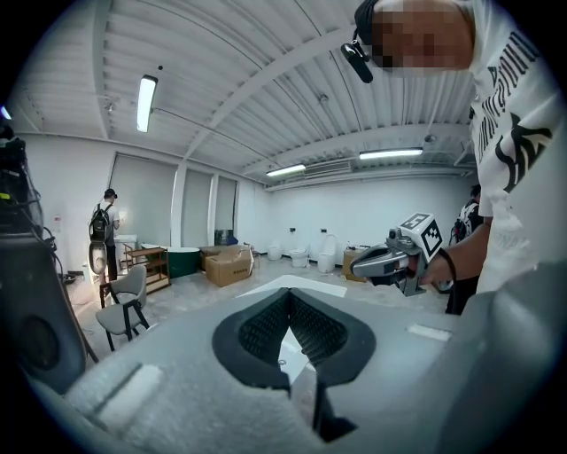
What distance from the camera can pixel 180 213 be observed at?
2.85 metres

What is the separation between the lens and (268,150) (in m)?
2.95

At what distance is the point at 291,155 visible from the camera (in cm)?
288.7

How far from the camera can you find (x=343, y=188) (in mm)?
3761

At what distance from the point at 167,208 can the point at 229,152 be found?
82.54 inches

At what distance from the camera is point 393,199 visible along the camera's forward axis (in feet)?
9.70

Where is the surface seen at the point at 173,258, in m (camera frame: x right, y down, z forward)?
(-2.251, 0.674, 2.180)

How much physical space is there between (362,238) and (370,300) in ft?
6.22

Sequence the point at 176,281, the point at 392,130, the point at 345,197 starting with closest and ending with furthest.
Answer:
1. the point at 392,130
2. the point at 176,281
3. the point at 345,197

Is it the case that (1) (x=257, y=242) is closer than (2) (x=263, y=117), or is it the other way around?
(2) (x=263, y=117)

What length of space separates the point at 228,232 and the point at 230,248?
1.42 m

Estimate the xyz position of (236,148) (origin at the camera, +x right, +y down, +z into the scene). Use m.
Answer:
(-1.150, -1.809, 2.818)

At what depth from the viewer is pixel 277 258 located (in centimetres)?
450.4

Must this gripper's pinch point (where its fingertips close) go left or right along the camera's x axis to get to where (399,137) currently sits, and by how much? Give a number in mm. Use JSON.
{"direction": "right", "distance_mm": 1941}

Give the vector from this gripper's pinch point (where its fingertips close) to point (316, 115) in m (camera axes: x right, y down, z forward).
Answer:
(0.493, -1.817, 1.671)

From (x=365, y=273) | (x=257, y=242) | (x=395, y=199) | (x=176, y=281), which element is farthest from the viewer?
(x=257, y=242)

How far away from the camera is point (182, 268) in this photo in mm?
2361

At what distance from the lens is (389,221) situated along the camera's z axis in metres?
3.03

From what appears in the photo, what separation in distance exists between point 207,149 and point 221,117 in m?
1.52

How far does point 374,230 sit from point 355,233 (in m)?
0.52

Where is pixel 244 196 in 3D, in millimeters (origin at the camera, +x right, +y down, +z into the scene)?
(-1377, -967, 4376)

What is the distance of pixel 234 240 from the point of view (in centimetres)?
380.9

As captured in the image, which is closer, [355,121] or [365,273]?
[365,273]

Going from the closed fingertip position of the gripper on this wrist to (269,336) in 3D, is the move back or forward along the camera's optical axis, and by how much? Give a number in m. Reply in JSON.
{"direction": "back", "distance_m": 0.029}

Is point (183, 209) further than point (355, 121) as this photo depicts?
Yes

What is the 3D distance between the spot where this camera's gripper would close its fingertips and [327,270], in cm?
373.5

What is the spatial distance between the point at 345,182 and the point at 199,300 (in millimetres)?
4409
